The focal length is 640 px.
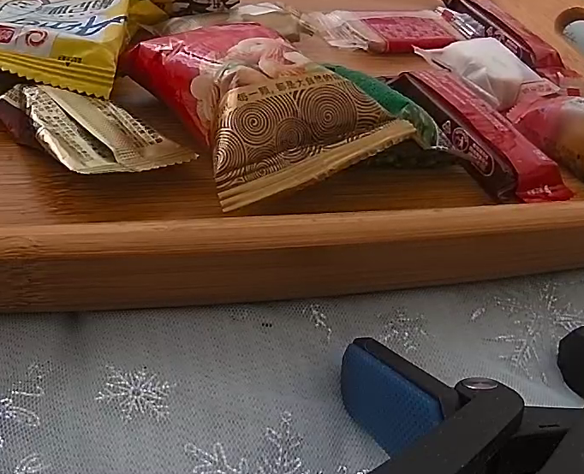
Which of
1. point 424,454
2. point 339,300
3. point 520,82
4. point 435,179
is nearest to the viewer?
point 424,454

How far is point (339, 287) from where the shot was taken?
0.562ft

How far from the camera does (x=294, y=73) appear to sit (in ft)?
0.593

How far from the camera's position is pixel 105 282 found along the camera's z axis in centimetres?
14.8

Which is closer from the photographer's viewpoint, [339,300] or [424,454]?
[424,454]

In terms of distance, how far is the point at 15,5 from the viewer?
0.218 meters

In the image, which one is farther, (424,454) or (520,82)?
(520,82)

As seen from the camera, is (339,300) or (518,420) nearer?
(518,420)

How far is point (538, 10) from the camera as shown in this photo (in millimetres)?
360

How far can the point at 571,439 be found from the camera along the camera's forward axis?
0.268 ft

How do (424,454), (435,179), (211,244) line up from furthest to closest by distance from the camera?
(435,179) → (211,244) → (424,454)

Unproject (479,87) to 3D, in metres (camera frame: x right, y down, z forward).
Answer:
(0.079, -0.059, 0.252)

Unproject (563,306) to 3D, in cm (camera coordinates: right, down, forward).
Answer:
(8.9, 2.3, 19.2)

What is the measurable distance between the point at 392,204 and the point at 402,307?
0.123ft

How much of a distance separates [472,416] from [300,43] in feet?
0.723

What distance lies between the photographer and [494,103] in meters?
0.246

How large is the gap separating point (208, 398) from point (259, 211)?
0.057m

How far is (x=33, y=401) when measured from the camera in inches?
5.25

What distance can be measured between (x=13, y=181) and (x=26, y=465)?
92 millimetres

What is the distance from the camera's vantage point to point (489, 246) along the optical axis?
0.179 meters

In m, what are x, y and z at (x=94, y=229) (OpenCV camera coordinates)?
(-0.046, -0.002, 0.144)

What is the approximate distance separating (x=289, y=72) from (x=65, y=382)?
4.14 inches

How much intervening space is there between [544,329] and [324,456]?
0.084 metres
